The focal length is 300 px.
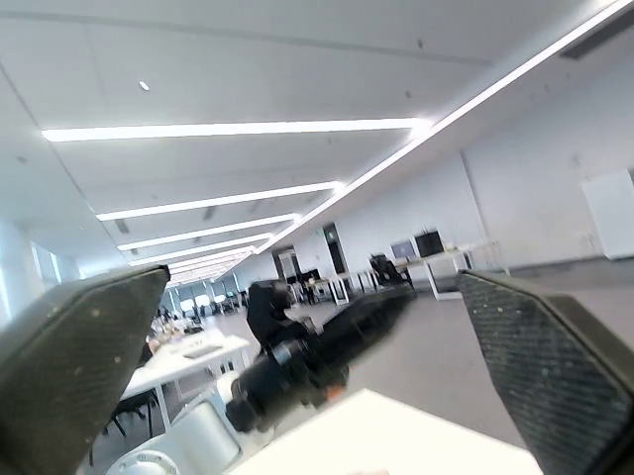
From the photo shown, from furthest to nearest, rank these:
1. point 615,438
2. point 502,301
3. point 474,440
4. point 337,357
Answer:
1. point 474,440
2. point 337,357
3. point 502,301
4. point 615,438

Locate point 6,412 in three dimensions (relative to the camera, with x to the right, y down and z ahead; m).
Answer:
(-0.056, 0.029, 0.053)

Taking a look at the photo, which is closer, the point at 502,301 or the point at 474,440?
the point at 502,301

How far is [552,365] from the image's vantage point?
6.4 centimetres

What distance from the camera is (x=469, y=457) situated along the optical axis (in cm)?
47.4

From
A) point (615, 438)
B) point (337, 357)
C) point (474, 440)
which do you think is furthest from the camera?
point (474, 440)

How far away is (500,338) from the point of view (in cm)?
7.9

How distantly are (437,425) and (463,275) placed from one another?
2.007 ft

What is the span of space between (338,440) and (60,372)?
679mm

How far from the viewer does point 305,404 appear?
247 mm

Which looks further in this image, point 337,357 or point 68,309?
point 337,357

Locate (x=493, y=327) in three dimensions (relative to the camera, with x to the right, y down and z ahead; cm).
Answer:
(4.8, 2.0, 8.1)

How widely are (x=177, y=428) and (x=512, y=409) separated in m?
0.29

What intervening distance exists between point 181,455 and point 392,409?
1.796 feet

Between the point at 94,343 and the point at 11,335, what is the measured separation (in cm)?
1.5

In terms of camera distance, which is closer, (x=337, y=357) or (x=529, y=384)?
(x=529, y=384)

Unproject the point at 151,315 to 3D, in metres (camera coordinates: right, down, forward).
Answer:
(-0.049, 0.019, 0.089)

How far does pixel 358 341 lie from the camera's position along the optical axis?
0.23 m

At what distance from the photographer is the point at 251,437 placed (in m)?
0.25

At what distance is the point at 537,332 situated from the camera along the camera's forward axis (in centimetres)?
6.7

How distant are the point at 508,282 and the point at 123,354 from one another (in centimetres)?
10.1

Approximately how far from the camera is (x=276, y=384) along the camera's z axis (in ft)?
0.78

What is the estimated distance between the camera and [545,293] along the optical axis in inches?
2.70
